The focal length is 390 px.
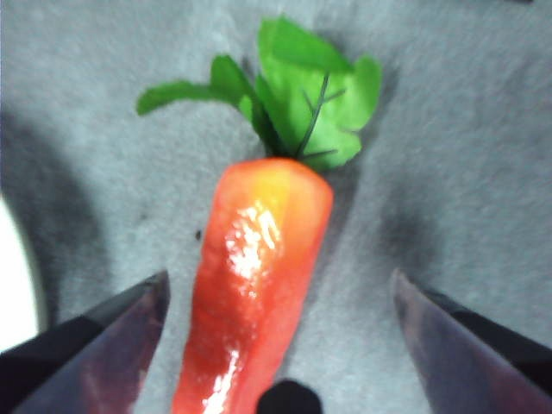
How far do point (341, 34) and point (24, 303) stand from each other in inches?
6.08

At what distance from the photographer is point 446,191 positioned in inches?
5.75

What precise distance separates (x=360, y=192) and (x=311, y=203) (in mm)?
39

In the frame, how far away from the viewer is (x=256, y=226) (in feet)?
0.374

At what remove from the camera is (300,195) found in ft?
0.380

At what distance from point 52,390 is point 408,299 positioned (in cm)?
9.4

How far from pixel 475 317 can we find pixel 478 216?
0.180 ft

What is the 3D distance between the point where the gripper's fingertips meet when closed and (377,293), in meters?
0.038

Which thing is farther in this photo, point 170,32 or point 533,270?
point 170,32

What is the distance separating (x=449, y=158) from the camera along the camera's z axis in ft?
0.483

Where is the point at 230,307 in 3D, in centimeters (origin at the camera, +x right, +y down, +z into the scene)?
(-1.5, 3.0, 11.5)

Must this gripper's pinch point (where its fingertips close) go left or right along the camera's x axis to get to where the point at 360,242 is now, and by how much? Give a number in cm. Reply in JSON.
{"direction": "right", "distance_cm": 3.0}

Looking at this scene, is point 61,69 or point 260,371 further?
point 61,69

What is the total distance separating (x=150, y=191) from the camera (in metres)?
0.160

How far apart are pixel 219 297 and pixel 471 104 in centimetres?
11.6

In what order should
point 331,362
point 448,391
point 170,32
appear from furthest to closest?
point 170,32
point 331,362
point 448,391

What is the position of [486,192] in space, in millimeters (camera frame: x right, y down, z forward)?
(75, -5, 144)

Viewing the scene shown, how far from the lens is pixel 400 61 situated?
153mm

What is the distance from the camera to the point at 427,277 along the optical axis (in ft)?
0.472

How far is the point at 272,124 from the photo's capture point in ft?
0.425

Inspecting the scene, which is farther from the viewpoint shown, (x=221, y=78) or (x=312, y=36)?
(x=221, y=78)

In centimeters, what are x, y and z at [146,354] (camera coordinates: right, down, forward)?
(-4.0, 4.3, 11.3)

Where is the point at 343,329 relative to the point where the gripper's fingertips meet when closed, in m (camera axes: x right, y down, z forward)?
(0.023, 0.020, 0.012)

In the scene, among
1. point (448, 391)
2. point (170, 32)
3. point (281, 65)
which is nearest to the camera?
point (448, 391)

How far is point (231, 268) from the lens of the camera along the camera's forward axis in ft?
0.378

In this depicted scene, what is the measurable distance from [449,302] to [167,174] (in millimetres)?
114

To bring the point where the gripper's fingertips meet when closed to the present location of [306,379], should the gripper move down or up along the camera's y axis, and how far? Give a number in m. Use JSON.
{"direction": "down", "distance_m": 0.039}
